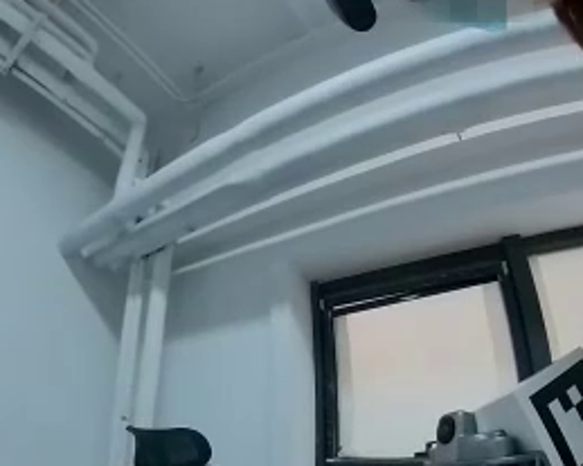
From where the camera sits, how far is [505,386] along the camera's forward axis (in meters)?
1.230

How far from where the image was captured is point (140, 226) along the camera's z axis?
156.1cm

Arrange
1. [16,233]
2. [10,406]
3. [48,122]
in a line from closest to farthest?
[10,406]
[16,233]
[48,122]

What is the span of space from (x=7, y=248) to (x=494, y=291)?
87.17 inches

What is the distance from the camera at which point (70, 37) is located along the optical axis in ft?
5.068

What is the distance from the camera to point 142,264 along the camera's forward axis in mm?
1677

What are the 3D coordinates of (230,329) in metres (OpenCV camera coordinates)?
(-0.287, 0.463, 1.596)

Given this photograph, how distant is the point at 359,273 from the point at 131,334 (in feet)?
3.875

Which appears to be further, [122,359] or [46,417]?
[122,359]

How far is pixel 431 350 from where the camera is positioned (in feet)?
4.691

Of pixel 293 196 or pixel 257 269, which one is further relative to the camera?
pixel 257 269

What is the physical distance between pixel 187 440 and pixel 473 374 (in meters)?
1.166

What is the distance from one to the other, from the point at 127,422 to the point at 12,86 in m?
2.012

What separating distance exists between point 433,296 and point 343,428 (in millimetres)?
703

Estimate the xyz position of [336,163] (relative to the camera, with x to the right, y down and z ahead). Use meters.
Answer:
(0.160, -0.247, 1.276)

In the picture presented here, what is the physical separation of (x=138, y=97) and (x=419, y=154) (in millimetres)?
1671

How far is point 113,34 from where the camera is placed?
1.691 metres

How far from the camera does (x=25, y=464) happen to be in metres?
0.955

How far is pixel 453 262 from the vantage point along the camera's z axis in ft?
4.769

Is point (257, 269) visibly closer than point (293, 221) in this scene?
No

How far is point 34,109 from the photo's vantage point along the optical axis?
1675 mm

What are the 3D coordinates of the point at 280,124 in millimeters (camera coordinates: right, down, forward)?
(-31, -382, 1256)

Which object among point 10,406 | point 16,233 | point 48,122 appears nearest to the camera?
point 10,406
